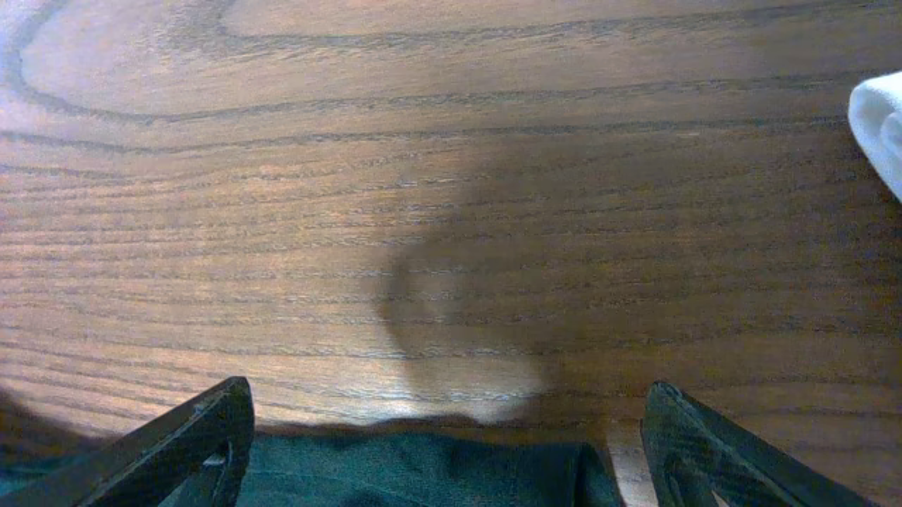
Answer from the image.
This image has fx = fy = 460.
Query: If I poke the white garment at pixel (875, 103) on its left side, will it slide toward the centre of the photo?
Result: no
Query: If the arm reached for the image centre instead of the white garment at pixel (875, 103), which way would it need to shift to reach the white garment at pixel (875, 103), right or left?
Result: right
